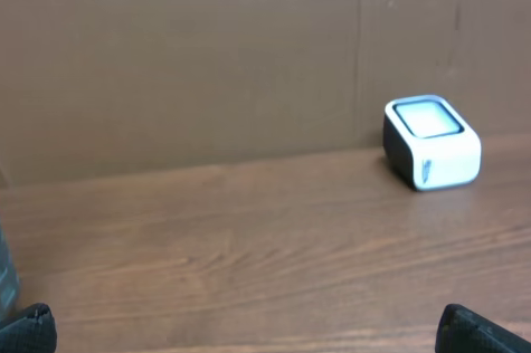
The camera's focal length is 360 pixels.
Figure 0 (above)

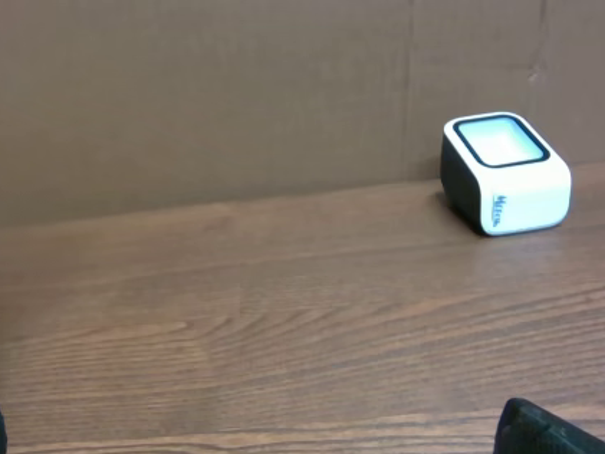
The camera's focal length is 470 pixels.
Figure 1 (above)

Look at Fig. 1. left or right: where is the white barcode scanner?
right
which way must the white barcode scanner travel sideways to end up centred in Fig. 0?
left
